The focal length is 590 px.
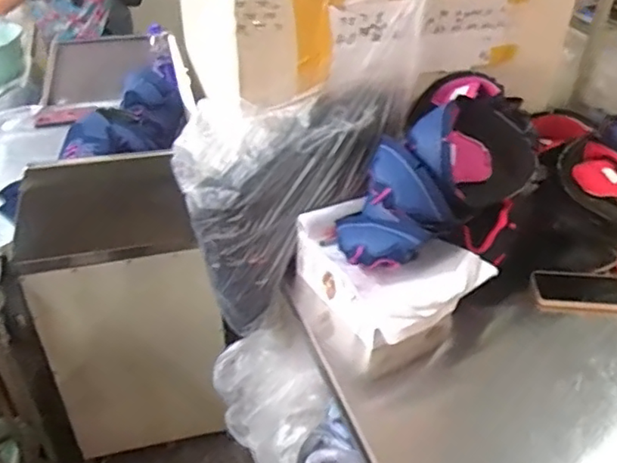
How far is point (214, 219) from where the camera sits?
3.321ft

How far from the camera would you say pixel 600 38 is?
4.342 feet

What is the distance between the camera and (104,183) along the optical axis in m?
1.108

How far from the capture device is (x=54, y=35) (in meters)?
1.801

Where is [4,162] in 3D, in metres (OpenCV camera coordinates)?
(-0.788, -0.180, 1.527)

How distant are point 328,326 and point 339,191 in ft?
0.773

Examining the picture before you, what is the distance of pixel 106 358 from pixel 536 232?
0.962 m

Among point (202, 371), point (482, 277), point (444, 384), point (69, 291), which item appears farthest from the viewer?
point (202, 371)

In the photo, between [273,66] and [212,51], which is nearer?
[273,66]

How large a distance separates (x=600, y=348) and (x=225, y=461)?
3.364 feet

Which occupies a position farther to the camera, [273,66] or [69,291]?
[69,291]

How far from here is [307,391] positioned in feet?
3.923

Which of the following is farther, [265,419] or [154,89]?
[154,89]

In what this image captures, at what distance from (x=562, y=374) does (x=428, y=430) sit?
0.267 m

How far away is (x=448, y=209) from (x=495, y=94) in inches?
11.05

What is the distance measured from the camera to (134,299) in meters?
1.298

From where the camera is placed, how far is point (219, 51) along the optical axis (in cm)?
163.6

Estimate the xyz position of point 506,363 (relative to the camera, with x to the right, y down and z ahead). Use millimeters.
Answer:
(360, 240, 1089)

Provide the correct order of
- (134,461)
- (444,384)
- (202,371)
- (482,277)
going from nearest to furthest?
(482,277)
(444,384)
(202,371)
(134,461)

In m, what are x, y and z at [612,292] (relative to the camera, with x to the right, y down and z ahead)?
(0.527, 0.106, 1.043)

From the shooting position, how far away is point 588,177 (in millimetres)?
1122

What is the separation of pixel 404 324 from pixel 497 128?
372 mm

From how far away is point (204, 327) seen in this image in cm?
137.2
